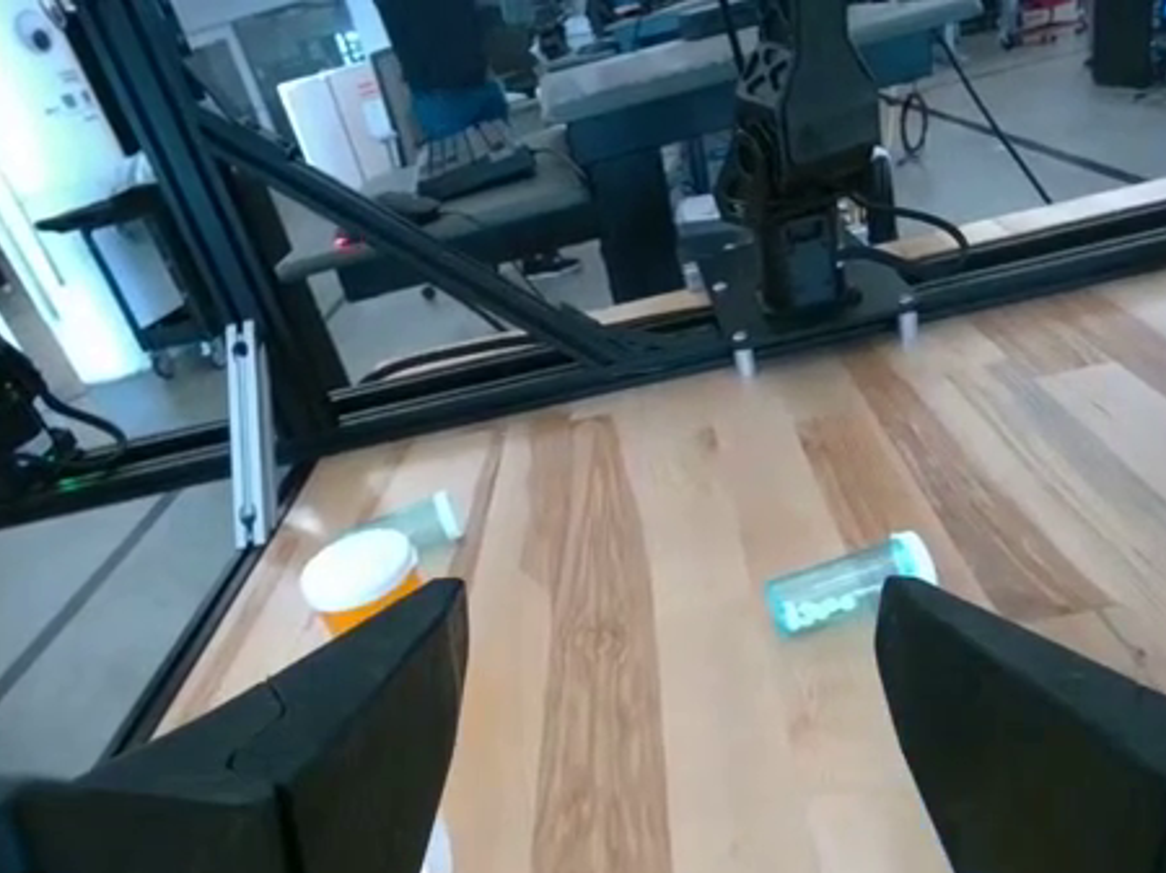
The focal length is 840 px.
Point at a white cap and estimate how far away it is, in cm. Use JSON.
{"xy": [361, 568], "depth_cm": 32.9}
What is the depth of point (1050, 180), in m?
3.170
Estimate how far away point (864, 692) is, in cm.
29.9
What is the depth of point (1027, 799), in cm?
7.5
